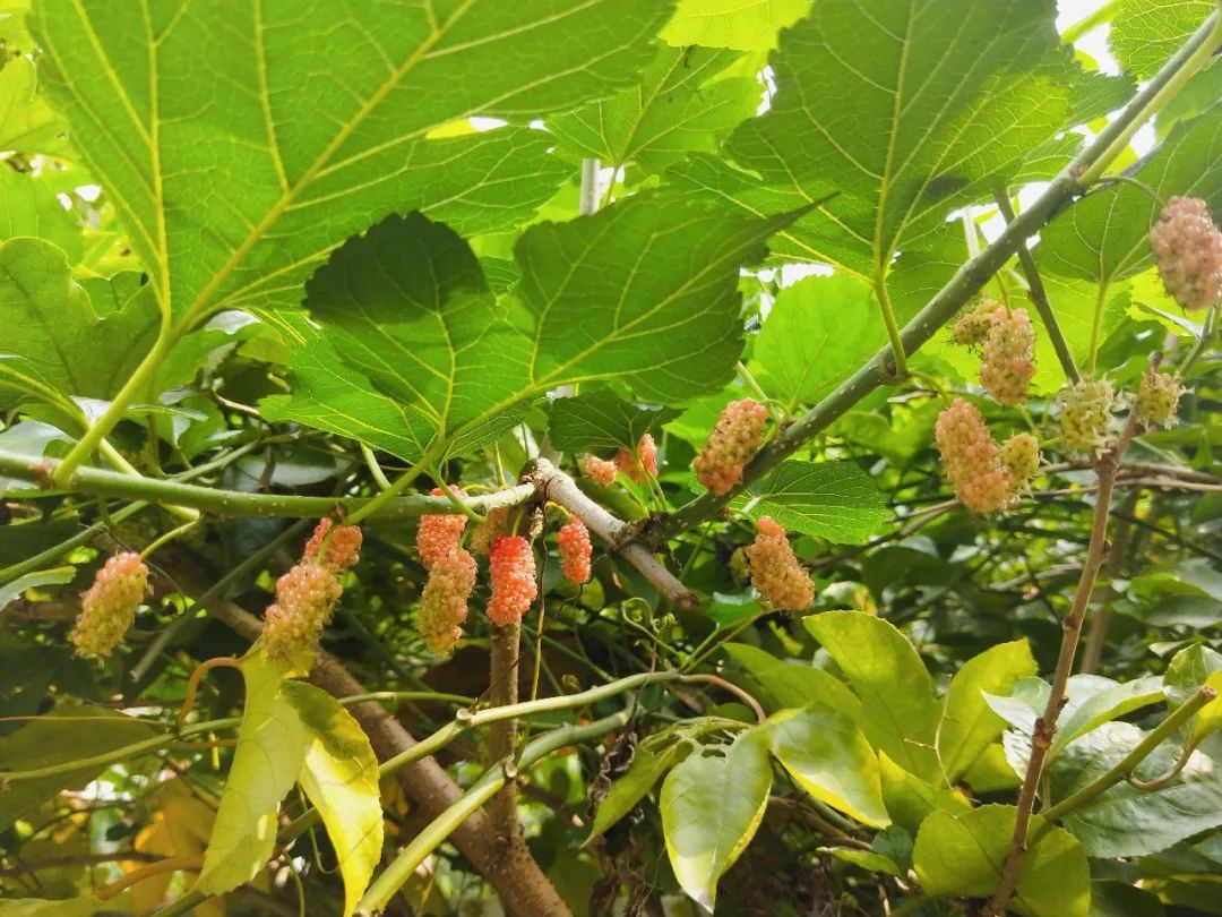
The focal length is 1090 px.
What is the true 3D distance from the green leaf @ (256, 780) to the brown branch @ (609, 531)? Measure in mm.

101mm

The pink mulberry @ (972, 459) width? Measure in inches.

0.5in

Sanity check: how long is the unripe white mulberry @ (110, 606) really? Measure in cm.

2.5cm

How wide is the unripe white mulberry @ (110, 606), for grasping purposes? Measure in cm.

1.3cm

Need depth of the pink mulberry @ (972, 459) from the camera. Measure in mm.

226mm

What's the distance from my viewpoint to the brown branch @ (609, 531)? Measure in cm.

27.6cm

